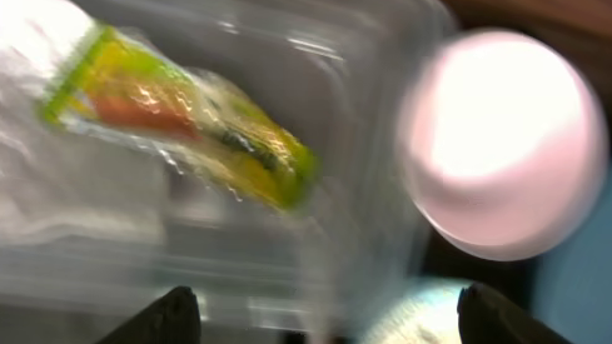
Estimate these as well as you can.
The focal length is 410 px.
Q: distance between point (533, 99) and point (329, 110)? (in mm)
127 mm.

Q: distance between point (115, 89) and point (144, 101)? (in mm)
14 mm.

Q: distance between point (383, 193) and point (193, 81)? (in mm)
136 mm.

How far back from the lens is point (383, 193)? (in mm)
267 mm.

How far does point (115, 89) lie from the point of view of this shot? (in mm)
206 mm.

How far off is point (144, 101) from whoever took this picture? (in mm)
211 mm.

So how far away from us is point (193, 81) in this picture? (in mm)
220 mm.

